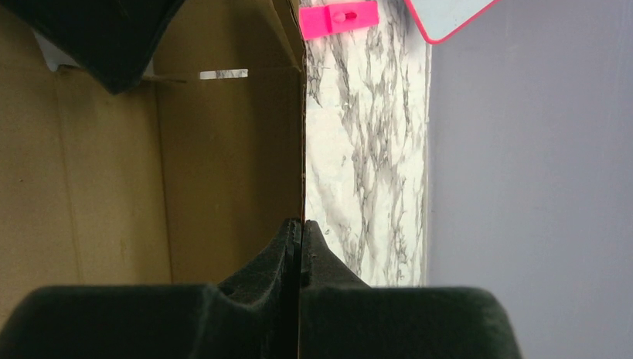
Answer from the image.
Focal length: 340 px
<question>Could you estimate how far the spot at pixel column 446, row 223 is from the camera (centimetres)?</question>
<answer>Its depth is about 62cm.</answer>
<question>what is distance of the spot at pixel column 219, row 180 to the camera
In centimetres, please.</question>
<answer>Maybe 19cm.</answer>
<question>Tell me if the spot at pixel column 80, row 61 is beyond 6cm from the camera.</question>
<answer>yes</answer>
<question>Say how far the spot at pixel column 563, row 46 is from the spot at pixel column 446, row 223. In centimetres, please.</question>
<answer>32cm or so.</answer>
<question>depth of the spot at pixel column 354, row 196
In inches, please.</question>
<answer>The camera is 16in from the spot at pixel column 354, row 196.</answer>
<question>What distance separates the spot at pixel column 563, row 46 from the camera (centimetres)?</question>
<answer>The depth is 45cm.</answer>
